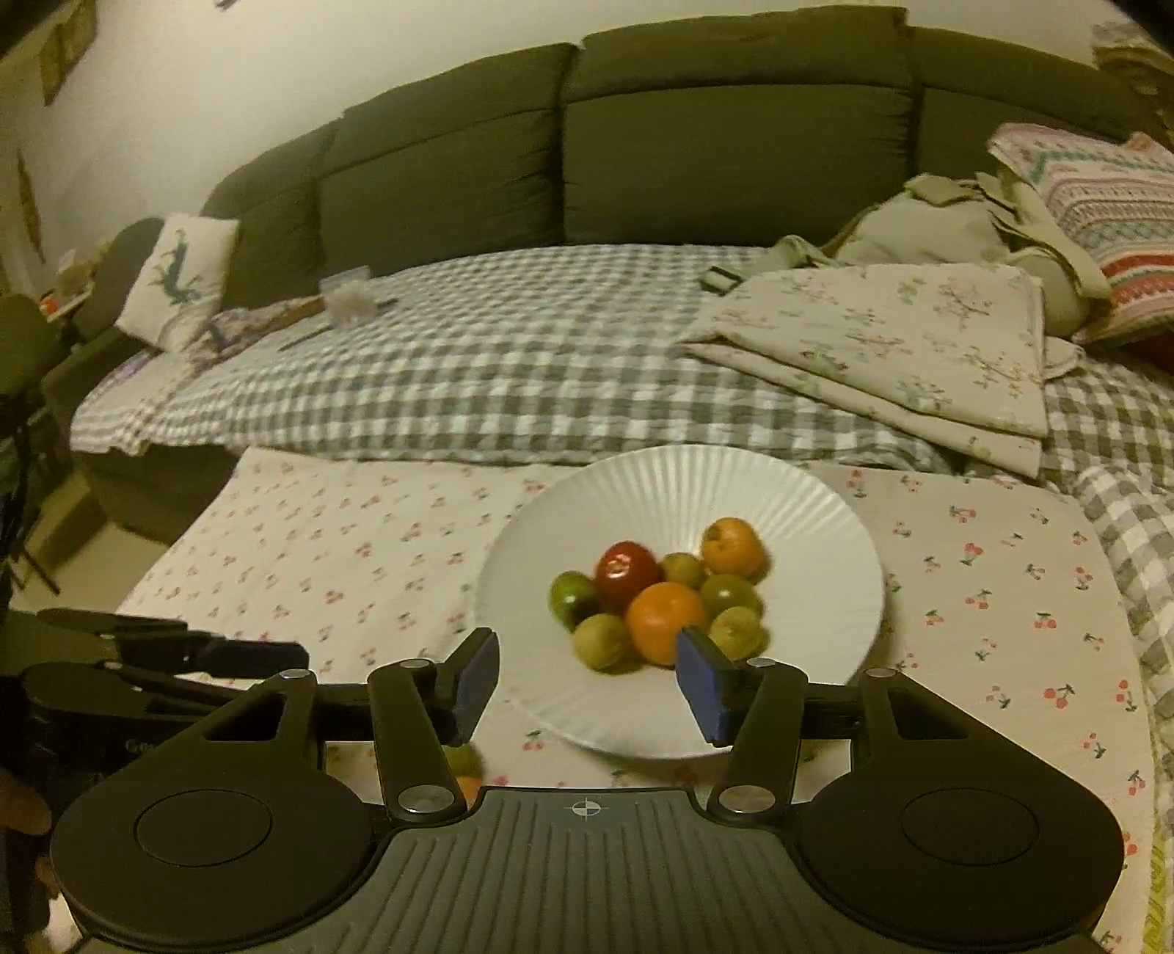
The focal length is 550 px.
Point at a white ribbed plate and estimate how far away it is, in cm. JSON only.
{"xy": [821, 591], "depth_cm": 26.5}
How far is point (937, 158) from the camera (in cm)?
55.9
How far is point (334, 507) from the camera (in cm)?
45.5
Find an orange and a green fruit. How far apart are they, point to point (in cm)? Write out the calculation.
Orange: at (662, 610), depth ~ 25.9 cm
Green fruit: at (572, 597), depth ~ 27.6 cm
Offset in the image plane ~ 4.4 cm
Depth offset = 27.6 - 25.9 = 1.7 cm
Straight-line distance = sqrt(offset in the image plane**2 + depth offset**2) = sqrt(4.4**2 + 1.7**2) = 4.7 cm
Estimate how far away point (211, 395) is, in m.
0.643
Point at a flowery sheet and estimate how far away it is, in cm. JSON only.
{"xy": [356, 561], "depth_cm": 39.3}
